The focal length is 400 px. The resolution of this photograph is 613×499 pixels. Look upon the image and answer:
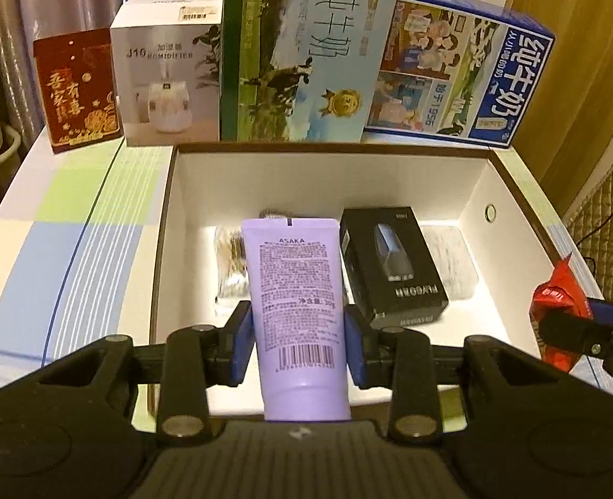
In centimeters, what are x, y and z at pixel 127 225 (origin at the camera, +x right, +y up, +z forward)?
(-20.4, 2.4, 42.1)

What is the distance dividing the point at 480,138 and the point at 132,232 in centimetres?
55.4

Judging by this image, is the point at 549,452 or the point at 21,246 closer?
the point at 549,452

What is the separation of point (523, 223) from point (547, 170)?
2.124 ft

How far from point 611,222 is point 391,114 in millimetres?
667

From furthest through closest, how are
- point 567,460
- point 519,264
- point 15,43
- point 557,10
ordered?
1. point 15,43
2. point 557,10
3. point 519,264
4. point 567,460

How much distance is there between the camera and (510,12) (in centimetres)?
48.5

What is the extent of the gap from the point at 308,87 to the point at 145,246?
0.279 metres

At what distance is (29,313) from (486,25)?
2.190 ft

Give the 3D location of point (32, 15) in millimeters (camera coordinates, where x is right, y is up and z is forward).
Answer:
(-980, 804, 975)

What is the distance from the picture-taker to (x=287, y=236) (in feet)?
0.531

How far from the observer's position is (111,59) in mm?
408

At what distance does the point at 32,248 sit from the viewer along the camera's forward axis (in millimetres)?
376

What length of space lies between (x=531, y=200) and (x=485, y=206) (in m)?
0.188

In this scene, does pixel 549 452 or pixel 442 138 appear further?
pixel 442 138

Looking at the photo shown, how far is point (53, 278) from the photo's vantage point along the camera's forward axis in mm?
361

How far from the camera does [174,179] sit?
0.337 m

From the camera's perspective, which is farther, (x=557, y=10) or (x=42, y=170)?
(x=557, y=10)

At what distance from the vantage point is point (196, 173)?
0.372 m

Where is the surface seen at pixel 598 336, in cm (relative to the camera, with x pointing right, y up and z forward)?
(14.3, -4.6, 15.4)

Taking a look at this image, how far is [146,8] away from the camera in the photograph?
391mm

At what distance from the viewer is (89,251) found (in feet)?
1.280

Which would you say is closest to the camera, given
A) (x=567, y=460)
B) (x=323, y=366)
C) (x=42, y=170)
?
(x=567, y=460)
